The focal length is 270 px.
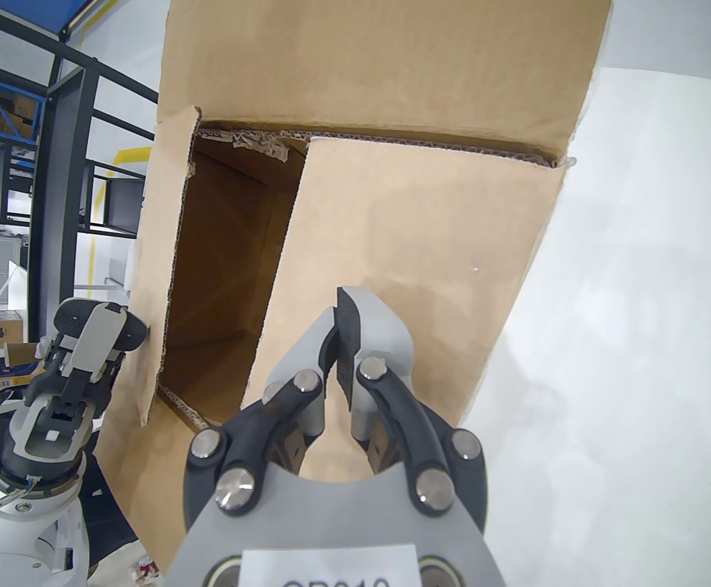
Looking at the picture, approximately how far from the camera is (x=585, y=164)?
211 millimetres

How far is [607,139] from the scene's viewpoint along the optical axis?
0.201 metres

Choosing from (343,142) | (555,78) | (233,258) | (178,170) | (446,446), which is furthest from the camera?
(233,258)

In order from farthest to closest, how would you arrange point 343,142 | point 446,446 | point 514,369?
point 514,369 → point 343,142 → point 446,446

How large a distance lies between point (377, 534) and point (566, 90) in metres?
0.142

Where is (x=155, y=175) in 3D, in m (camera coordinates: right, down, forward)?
(-0.159, -0.100, 0.218)

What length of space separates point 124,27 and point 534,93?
3495mm

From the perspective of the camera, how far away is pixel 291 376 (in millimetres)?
85

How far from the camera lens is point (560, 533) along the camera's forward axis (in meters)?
0.226

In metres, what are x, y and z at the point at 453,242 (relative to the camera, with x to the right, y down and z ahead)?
(0.045, -0.021, 0.111)

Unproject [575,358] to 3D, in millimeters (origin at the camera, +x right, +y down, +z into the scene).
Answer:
(198, 55, 221)

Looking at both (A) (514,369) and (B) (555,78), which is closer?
(B) (555,78)

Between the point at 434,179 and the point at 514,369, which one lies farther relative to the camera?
the point at 514,369

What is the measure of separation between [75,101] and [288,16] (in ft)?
2.448

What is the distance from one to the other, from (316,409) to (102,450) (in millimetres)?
331

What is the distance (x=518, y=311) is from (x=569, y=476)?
0.498 feet

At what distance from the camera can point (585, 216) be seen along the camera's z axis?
21.3 cm

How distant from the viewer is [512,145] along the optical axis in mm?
98

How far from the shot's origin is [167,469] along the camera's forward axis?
21.2 cm

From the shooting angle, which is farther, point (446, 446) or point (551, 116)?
point (551, 116)

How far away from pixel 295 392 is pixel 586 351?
261 millimetres

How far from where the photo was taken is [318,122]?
136mm

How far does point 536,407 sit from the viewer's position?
237 millimetres
